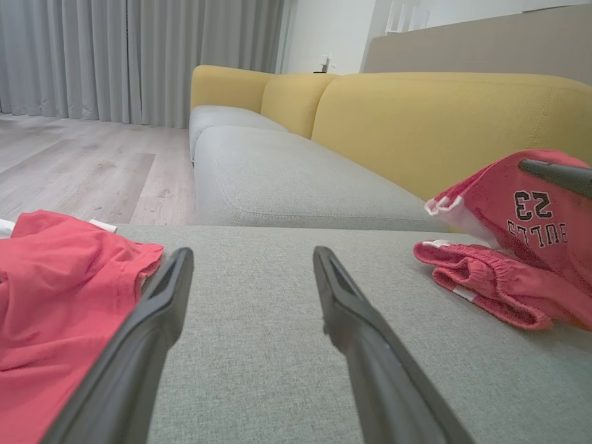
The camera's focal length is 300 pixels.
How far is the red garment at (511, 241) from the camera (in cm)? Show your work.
True span ≈ 16.0 cm
Endpoints: (485, 168), (543, 328)
Span in pixels = sqrt((543 - 485)^2 + (328 - 168)^2) = 170 px
Distance = focal length * true span / span in pixels = 300 * 16.0 / 170 = 28.2 cm
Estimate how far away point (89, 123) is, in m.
3.051
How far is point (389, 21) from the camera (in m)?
1.594
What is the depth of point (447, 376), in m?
0.218
